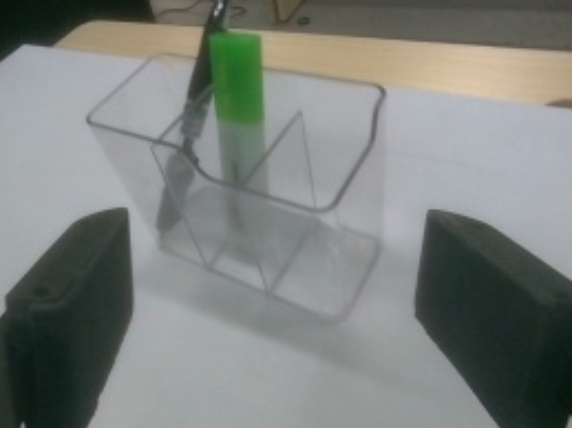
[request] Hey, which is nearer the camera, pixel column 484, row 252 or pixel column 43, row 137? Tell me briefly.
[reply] Pixel column 484, row 252 is nearer the lens.
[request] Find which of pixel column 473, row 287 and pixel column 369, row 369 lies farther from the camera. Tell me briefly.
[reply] pixel column 369, row 369
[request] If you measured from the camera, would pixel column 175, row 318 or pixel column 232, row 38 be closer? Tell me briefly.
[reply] Pixel column 232, row 38 is in front.
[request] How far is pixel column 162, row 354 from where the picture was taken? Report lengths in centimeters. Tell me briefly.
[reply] Its depth is about 24.8 centimetres.
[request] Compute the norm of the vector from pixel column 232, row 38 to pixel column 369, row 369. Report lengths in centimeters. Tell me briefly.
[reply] 16.5 centimetres or so.
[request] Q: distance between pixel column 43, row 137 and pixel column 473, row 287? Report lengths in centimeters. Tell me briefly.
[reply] They're about 40.0 centimetres apart.
